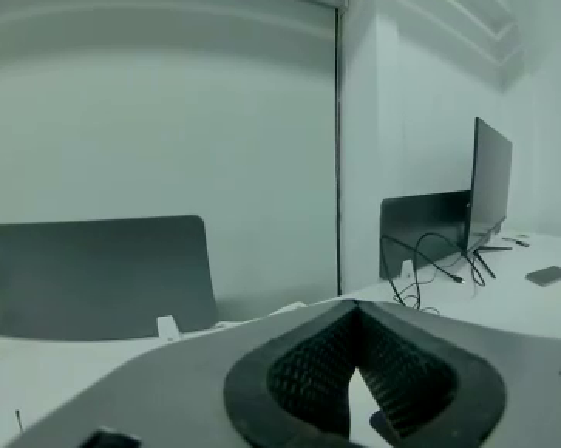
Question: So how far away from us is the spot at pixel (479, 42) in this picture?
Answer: 65.9 centimeters.

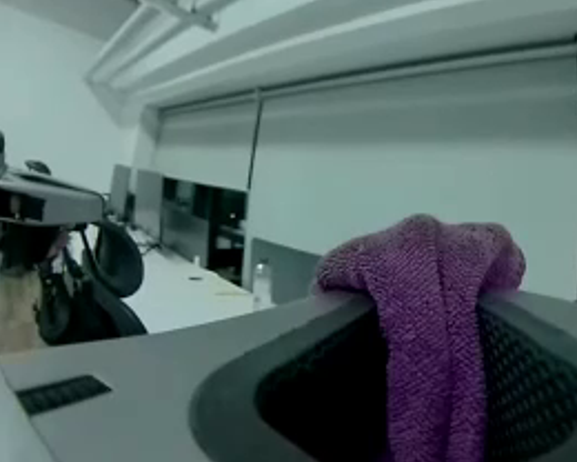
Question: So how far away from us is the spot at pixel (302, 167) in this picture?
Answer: 168.9 centimeters.

